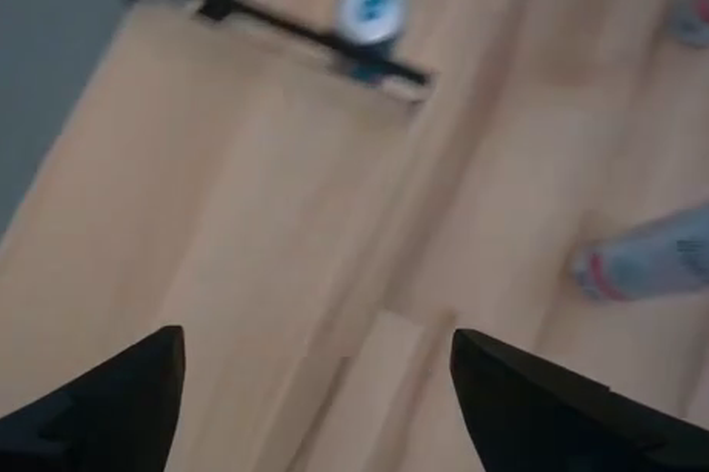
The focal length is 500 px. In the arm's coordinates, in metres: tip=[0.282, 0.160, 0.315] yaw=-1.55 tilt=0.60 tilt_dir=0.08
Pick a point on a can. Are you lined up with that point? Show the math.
Can: at (705, 248)
Where the gripper would land if lowered vertically: (315, 385)
Offset right in the picture ≈ 0.237 m
Offset up in the picture ≈ 0.077 m
Picture right, in the arm's axes = (cos(yaw), sin(yaw)) = (cos(-1.55), sin(-1.55)) = (0.021, -1.000)
Picture up, in the arm's axes = (-sin(yaw), cos(yaw)) = (1.000, 0.021)
Move = offset right × picture right + offset up × picture up = 0.237 × (0.021, -1.000) + 0.077 × (1.000, 0.021) = (0.082, -0.235) m
Target = tip + move = (0.282, 0.160) + (0.082, -0.235) = (0.364, -0.075) m
Length of the move = √(0.082² + (-0.235)²) = 0.249 m
Lined up (within 0.02 m)? 0.249 ≥ 0.02, so no
